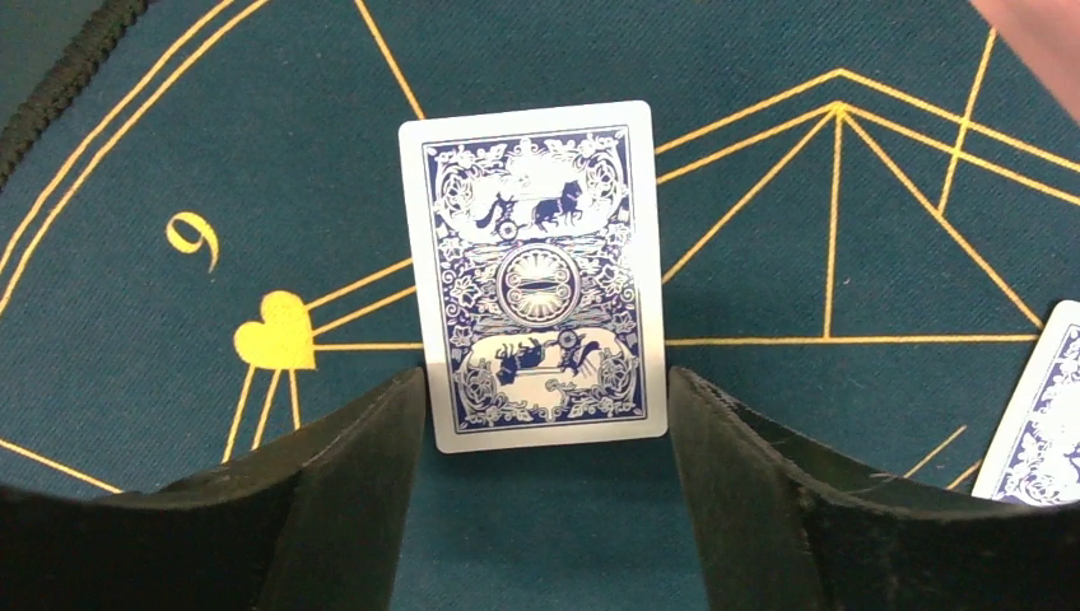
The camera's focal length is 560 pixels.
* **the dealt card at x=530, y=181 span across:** 6 cm
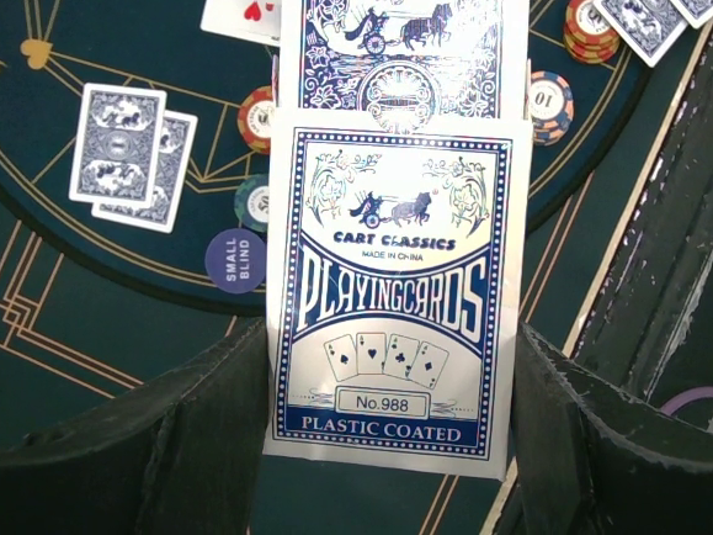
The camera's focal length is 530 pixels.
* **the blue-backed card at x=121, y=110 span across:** 6 cm
